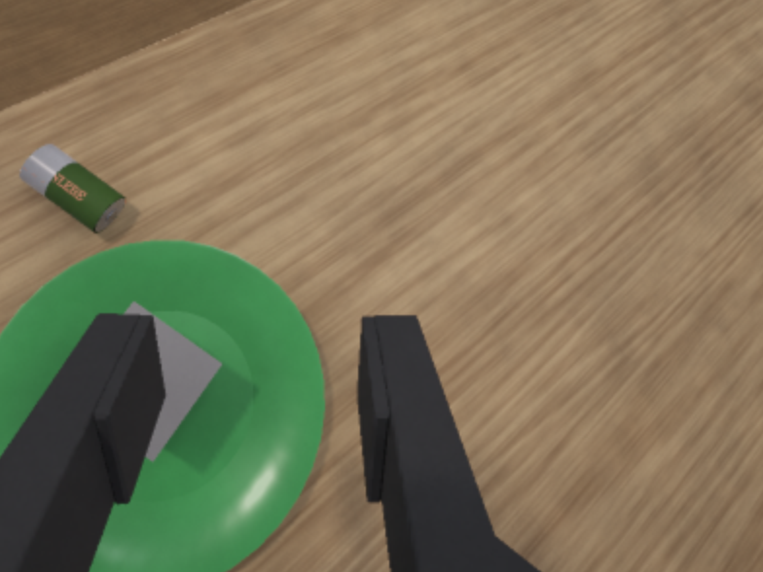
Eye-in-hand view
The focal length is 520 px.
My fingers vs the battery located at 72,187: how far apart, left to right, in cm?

left: 12.1 centimetres

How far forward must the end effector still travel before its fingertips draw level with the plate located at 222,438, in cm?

12.2 centimetres

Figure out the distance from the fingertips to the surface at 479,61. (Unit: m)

0.369 metres

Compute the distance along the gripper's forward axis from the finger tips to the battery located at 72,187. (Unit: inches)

7.2 inches

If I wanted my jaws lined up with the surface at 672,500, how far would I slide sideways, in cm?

right: 24.7 centimetres

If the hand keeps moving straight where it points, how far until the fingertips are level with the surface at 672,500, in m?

0.141 metres

